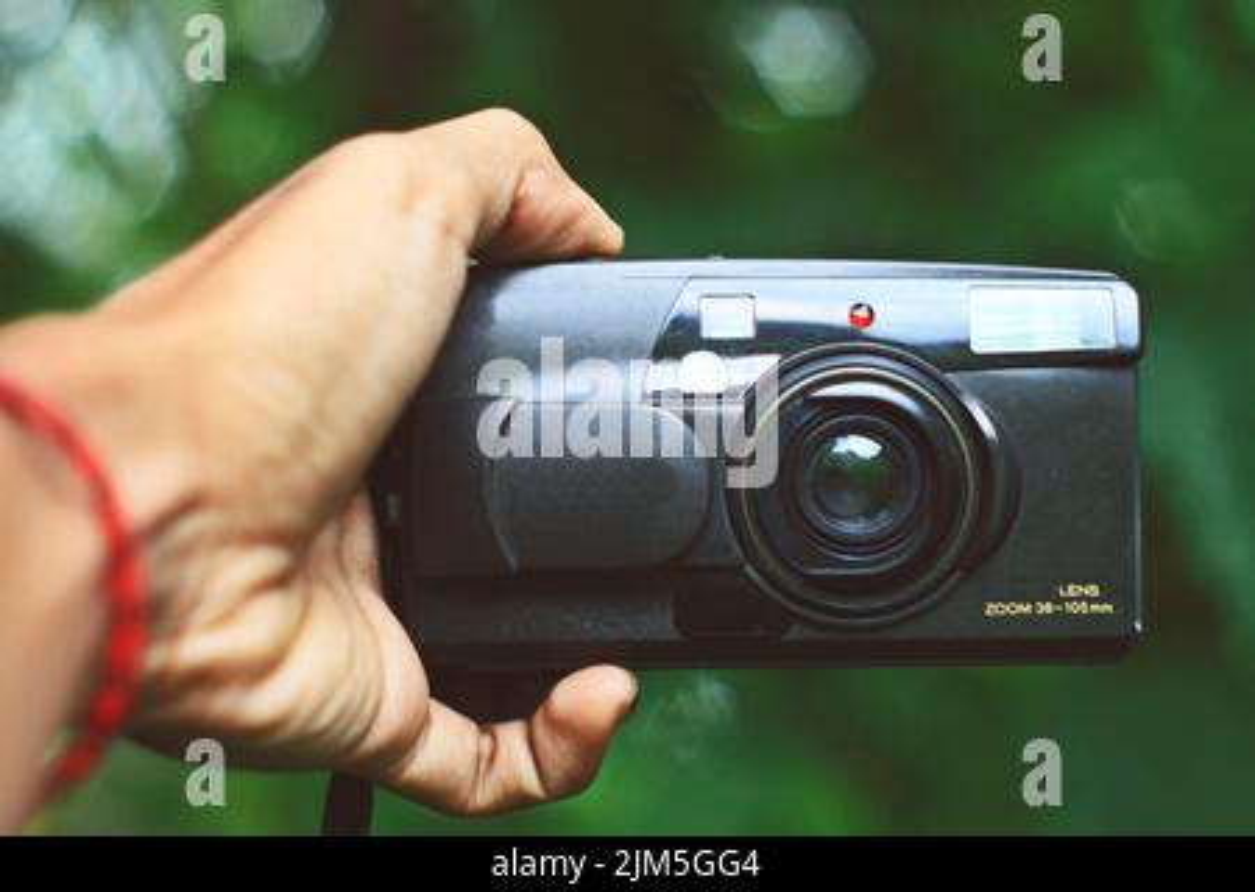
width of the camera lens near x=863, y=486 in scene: 4.9cm
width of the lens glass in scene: 1.8cm
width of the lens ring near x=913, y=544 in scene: 4.8cm
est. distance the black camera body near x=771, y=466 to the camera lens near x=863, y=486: 1.8cm
